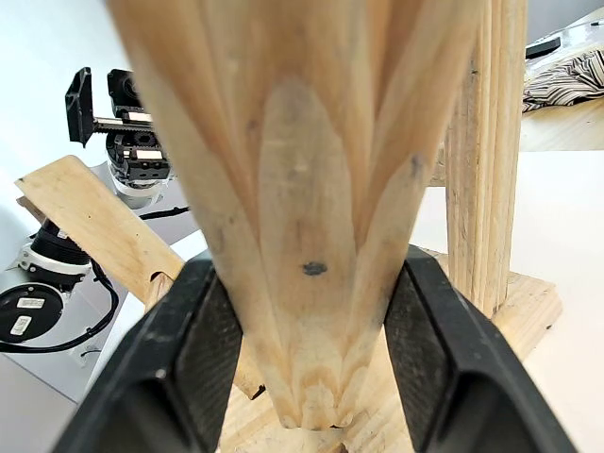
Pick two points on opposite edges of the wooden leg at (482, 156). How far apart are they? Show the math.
True size ≈ 3.7 cm
Edges: (445, 154), (516, 159)
Size in the image = √((516 - 445)² + (159 - 154)²) = 71 px
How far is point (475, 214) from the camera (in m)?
0.149
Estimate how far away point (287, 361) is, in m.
0.092
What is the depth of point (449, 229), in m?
0.168
